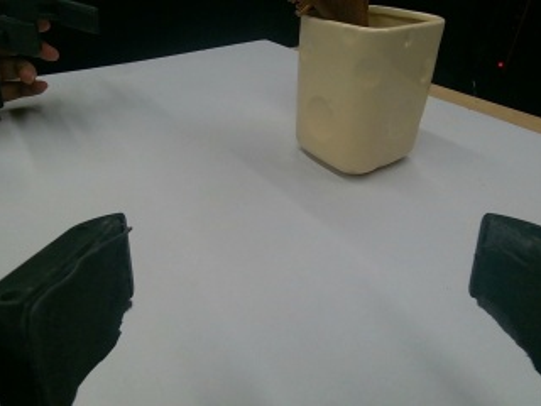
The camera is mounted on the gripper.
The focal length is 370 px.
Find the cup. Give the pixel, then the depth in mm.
(x=364, y=83), 243 mm
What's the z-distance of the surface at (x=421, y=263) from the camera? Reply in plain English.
The depth is 215 mm.
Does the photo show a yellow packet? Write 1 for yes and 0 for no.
0
